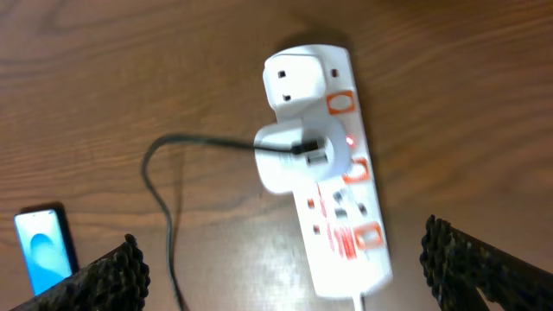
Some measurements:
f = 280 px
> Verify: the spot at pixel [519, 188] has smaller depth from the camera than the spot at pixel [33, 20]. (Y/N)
Y
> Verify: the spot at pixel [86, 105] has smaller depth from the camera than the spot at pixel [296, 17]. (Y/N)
N
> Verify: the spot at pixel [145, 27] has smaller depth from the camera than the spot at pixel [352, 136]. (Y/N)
N
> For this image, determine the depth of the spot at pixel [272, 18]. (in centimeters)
24.6
